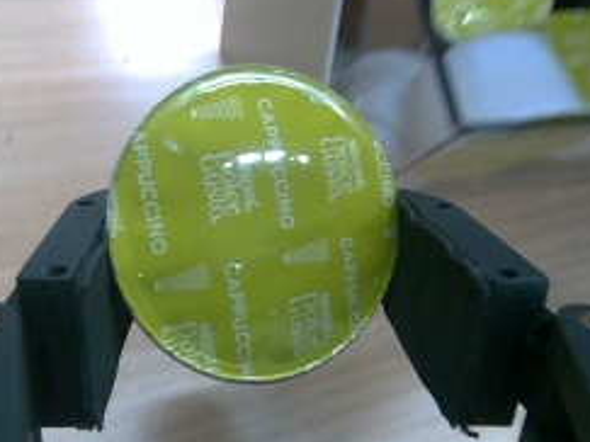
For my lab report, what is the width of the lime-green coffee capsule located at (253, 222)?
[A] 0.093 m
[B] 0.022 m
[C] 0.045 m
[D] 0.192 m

C

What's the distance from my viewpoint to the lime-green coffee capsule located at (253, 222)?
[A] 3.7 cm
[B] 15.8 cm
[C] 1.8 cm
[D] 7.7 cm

D

